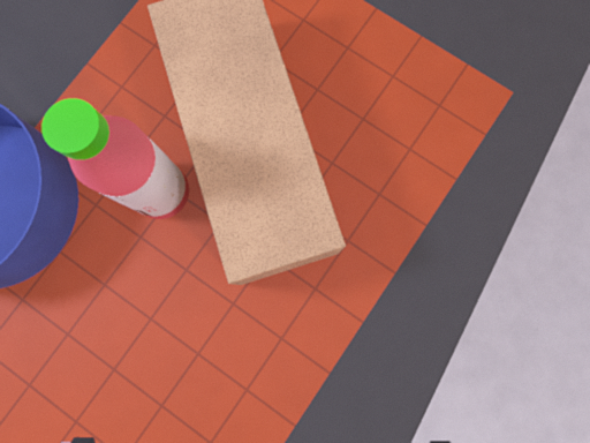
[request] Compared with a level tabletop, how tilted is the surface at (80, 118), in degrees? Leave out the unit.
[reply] 0
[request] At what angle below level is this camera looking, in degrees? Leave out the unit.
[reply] 81
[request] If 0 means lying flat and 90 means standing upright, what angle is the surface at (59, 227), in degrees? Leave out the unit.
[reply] 86
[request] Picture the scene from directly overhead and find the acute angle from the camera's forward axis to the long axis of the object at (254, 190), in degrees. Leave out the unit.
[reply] 14
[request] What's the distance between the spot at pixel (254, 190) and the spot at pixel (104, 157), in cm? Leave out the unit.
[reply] 10.2
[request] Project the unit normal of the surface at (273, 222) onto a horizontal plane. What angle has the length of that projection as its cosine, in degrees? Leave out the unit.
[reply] 90
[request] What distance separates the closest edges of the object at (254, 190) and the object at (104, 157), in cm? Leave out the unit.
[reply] 1.9
